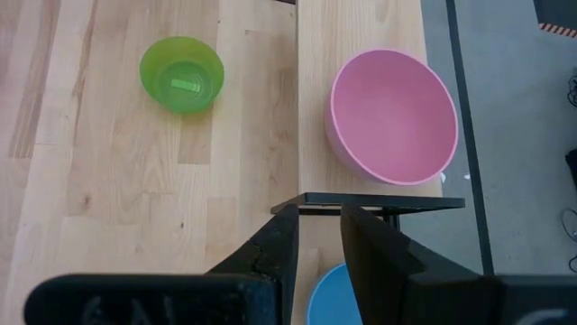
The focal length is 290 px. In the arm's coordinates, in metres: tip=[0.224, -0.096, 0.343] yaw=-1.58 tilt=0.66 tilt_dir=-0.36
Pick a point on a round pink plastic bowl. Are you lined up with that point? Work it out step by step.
Round pink plastic bowl: at (389, 116)
Where the gripper would land if it went straight down: (234, 235)
Gap right in the picture ≈ 0.168 m
Gap up in the picture ≈ 0.140 m
Picture right, in the arm's axes = (cos(yaw), sin(yaw)) = (cos(-1.58), sin(-1.58)) = (-0.009, -1.000)
Picture up, in the arm's axes = (-sin(yaw), cos(yaw)) = (1.000, -0.009)
Move = gap right × picture right + gap up × picture up = 0.168 × (-0.009, -1.000) + 0.140 × (1.000, -0.009) = (0.138, -0.169) m
Target = tip + move = (0.224, -0.096) + (0.138, -0.169) = (0.362, -0.265) m
Length of the move = √(0.138² + (-0.169)²) = 0.218 m
Lined up (within 0.02 m)? 0.218 ≥ 0.02, so no
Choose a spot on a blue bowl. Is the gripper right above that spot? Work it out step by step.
Blue bowl: at (334, 308)
Where the gripper would land if it went straight down: (234, 235)
Gap right in the picture ≈ 0.153 m
Gap up in the picture ≈ -0.107 m
Picture right, in the arm's axes = (cos(yaw), sin(yaw)) = (cos(-1.58), sin(-1.58)) = (-0.009, -1.000)
Picture up, in the arm's axes = (-sin(yaw), cos(yaw)) = (1.000, -0.009)
Move = gap right × picture right + gap up × picture up = 0.153 × (-0.009, -1.000) + (-0.107) × (1.000, -0.009) = (-0.108, -0.152) m
Target = tip + move = (0.224, -0.096) + (-0.108, -0.152) = (0.116, -0.248) m
Length of the move = √((-0.108)² + (-0.152)²) = 0.186 m
Lined up (within 0.02 m)? 0.186 ≥ 0.02, so no
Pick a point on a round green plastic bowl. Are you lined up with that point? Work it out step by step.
Round green plastic bowl: at (181, 63)
Where the gripper would land if it went straight down: (234, 235)
Gap right in the picture ≈ -0.099 m
Gap up in the picture ≈ 0.268 m
Picture right, in the arm's axes = (cos(yaw), sin(yaw)) = (cos(-1.58), sin(-1.58)) = (-0.009, -1.000)
Picture up, in the arm's axes = (-sin(yaw), cos(yaw)) = (1.000, -0.009)
Move = gap right × picture right + gap up × picture up = -0.099 × (-0.009, -1.000) + 0.268 × (1.000, -0.009) = (0.269, 0.097) m
Target = tip + move = (0.224, -0.096) + (0.269, 0.097) = (0.493, 0.001) m
Length of the move = √(0.269² + 0.097²) = 0.286 m
Lined up (within 0.02 m)? 0.286 ≥ 0.02, so no
